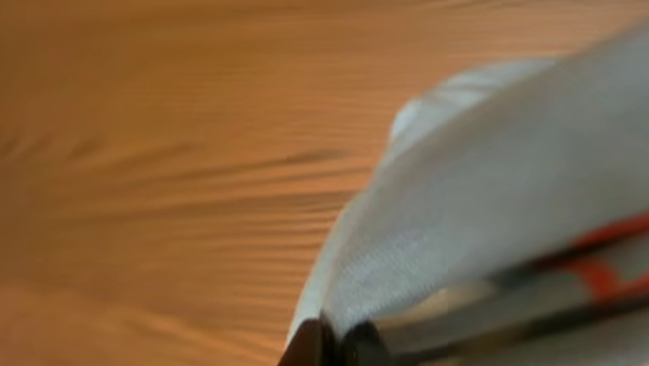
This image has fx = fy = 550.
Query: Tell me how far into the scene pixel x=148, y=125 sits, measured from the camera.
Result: roughly 14.9 in
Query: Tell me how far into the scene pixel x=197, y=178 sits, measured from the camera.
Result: roughly 14.4 in
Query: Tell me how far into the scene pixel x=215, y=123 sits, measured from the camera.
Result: roughly 14.1 in
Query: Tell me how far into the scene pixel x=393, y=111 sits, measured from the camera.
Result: roughly 12.1 in
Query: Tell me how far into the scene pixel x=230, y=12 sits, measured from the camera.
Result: roughly 13.6 in
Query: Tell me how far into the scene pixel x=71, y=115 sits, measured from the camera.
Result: roughly 16.1 in
